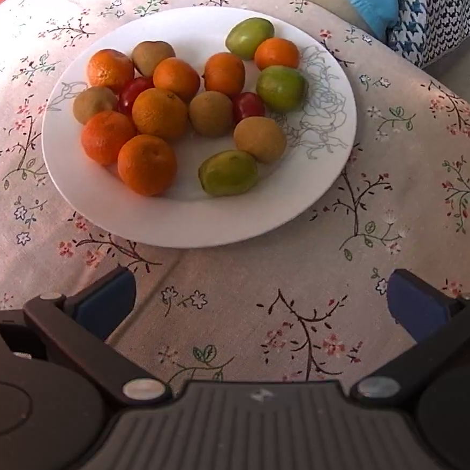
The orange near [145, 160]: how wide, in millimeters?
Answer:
33 millimeters
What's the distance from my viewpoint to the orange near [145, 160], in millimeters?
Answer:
200 millimeters
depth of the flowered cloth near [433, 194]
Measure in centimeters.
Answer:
23.5 centimeters
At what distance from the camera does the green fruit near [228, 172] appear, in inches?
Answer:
8.1 inches
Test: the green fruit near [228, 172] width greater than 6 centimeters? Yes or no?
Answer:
no
